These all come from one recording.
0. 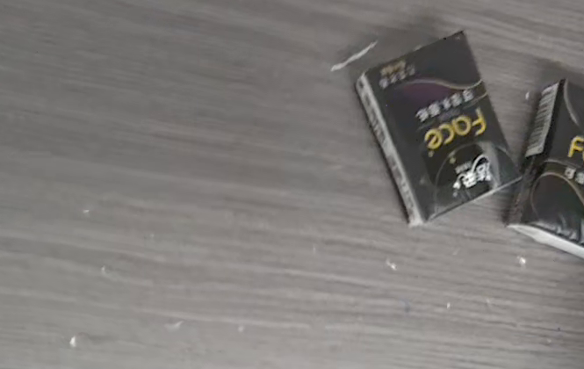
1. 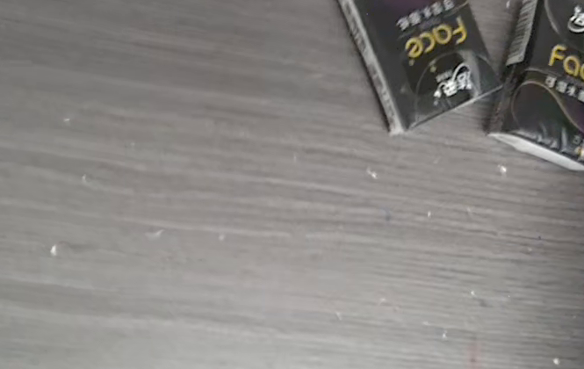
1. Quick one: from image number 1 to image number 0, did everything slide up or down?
Down
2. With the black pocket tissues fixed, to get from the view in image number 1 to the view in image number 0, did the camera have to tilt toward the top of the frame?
Yes
